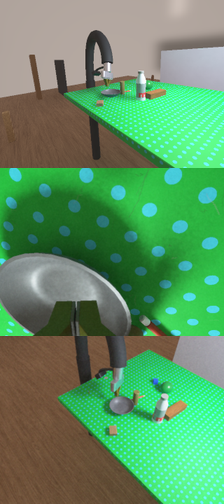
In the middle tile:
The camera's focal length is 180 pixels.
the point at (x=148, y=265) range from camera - 5.8 inches.
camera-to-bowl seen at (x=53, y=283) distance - 6.7 inches.
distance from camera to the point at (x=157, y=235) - 5.2 inches.
